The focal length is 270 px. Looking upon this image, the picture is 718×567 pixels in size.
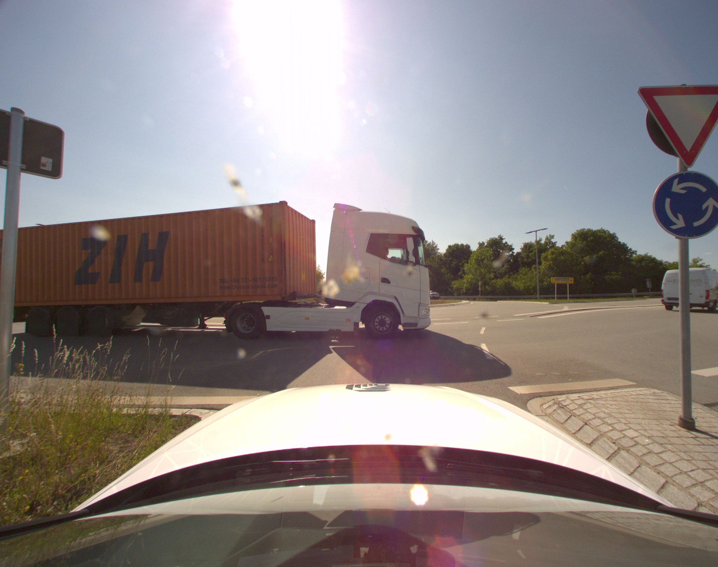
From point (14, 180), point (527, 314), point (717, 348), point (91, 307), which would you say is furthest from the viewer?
point (527, 314)

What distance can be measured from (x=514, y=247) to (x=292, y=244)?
63.0 m

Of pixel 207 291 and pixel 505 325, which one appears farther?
pixel 505 325

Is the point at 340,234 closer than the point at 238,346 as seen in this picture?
No

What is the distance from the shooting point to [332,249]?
25.6 feet

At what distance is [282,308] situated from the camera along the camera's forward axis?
26.0ft

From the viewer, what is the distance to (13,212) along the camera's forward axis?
2.32 metres

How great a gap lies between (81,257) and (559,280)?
3747 cm

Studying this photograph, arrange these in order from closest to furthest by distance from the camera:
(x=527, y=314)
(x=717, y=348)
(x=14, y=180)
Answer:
(x=14, y=180), (x=717, y=348), (x=527, y=314)

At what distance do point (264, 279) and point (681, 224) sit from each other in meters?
8.07

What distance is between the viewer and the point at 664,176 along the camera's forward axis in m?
2.46

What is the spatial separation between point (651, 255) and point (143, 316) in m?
85.6

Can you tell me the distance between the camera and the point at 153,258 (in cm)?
875

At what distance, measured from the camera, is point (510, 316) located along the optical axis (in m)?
12.9

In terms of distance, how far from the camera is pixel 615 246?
1956 inches

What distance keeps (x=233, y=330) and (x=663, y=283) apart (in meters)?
24.7

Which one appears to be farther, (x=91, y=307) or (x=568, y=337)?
(x=91, y=307)

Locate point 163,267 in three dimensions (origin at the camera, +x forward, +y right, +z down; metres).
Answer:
(8.71, -6.49, -0.47)

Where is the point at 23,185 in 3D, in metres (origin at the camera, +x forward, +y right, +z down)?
(2.38, -3.01, -0.85)

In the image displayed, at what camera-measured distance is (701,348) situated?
19.6 feet

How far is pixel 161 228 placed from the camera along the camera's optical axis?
28.5 feet

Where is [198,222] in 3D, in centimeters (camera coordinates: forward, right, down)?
(844, -519, -184)

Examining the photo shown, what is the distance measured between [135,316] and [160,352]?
12.4 ft
